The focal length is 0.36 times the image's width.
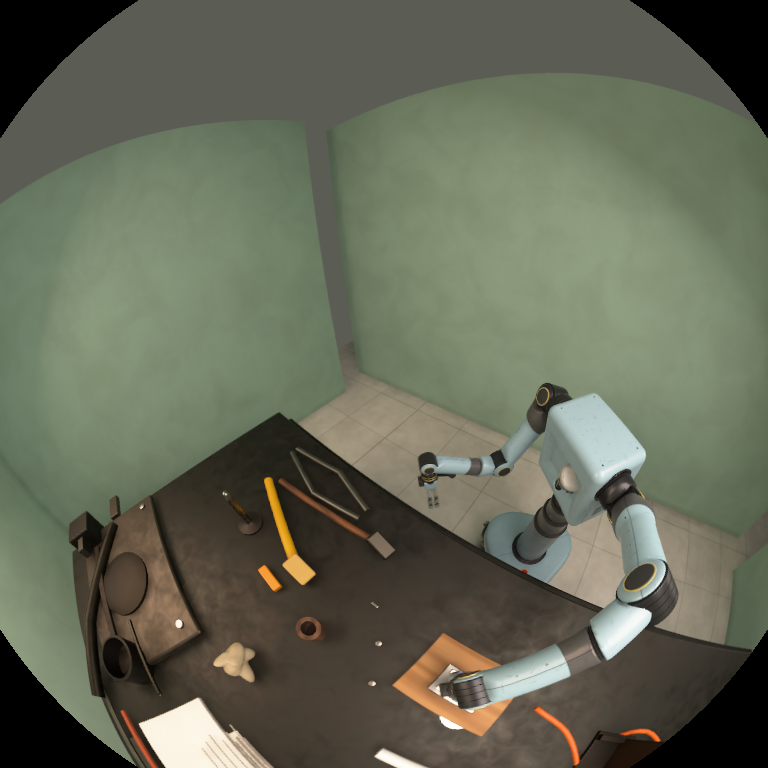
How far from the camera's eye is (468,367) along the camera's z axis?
6.755 feet

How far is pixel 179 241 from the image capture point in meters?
1.22

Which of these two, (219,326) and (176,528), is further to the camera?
(219,326)

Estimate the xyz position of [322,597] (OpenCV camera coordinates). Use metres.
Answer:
(-0.178, 0.618, 0.614)

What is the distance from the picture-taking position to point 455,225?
1549mm

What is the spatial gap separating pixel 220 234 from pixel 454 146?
161.0cm

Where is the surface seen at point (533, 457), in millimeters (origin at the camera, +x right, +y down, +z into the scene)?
(1163, 572, 1867)

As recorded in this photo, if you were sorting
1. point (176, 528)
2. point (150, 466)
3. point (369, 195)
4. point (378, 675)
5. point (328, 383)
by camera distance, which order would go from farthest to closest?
point (328, 383) → point (369, 195) → point (150, 466) → point (176, 528) → point (378, 675)

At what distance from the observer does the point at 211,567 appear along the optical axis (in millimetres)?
662

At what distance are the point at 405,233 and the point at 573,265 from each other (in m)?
1.20

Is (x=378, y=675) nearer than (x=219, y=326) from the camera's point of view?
Yes

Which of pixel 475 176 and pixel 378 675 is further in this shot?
pixel 475 176

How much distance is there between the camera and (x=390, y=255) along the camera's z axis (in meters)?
2.04

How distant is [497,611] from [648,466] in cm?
170.3

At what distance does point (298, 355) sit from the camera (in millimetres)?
2251

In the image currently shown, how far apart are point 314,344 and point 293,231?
98.5 cm

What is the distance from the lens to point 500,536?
1.18m

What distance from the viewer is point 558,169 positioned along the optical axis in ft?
3.05

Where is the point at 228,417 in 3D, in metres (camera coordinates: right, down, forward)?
(-1.223, 0.263, 1.912)

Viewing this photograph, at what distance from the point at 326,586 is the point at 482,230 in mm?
1913

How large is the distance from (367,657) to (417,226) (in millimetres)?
2257

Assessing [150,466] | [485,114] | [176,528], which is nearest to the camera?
[176,528]

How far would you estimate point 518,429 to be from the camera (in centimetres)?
93.7
